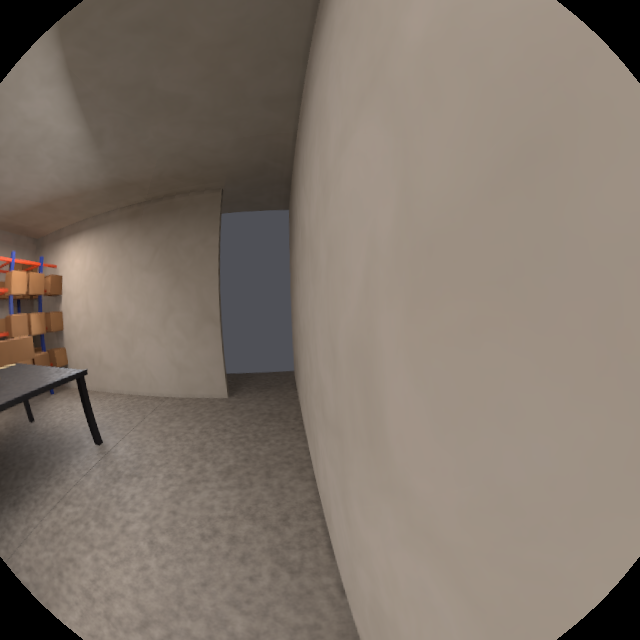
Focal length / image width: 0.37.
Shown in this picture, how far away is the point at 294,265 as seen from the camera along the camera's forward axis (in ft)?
9.40

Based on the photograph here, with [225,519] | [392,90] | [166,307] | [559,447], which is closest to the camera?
[559,447]

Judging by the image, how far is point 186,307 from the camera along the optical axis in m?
3.20

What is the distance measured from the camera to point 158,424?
2.32 meters

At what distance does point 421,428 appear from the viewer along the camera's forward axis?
10.19 inches

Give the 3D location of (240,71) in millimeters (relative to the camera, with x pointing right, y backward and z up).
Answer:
(-622, -1069, 1943)

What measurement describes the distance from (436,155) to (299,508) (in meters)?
1.88

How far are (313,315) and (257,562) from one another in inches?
58.36

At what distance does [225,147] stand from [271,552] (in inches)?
144.15

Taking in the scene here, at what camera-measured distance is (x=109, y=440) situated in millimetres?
1715

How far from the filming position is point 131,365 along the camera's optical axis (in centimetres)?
308.5

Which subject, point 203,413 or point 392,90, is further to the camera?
point 203,413

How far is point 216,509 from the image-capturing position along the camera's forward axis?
121.1 cm

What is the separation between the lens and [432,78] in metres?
0.15

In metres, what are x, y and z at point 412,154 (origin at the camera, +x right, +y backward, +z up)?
(0.115, -0.232, 0.205)

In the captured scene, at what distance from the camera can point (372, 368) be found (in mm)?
432

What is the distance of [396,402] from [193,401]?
3.66 metres

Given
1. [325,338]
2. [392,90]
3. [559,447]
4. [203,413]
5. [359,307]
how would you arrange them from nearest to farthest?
1. [559,447]
2. [392,90]
3. [359,307]
4. [325,338]
5. [203,413]

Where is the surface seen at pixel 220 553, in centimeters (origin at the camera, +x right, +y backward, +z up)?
(-58.1, -83.3, -136.3)

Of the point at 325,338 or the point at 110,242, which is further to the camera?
the point at 110,242

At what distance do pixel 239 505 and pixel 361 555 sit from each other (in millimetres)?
1263

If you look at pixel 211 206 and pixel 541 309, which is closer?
pixel 541 309

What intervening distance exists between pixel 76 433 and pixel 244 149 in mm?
4054
